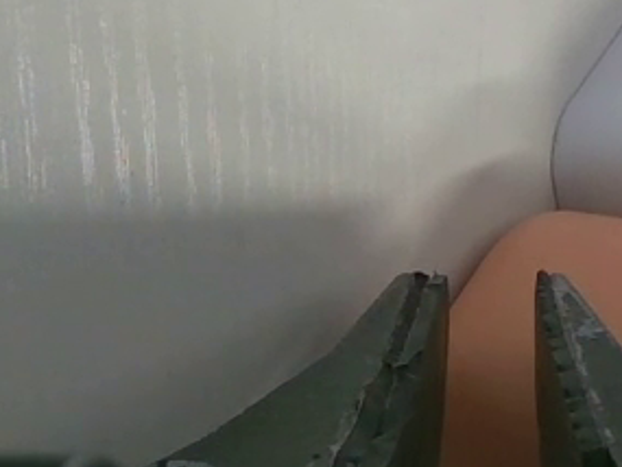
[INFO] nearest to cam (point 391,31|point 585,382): Point 585,382.
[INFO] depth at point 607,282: 16.5 centimetres.
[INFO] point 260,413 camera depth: 9.2 centimetres.
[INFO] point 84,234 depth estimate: 11.4 centimetres.
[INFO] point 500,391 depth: 15.8 centimetres.
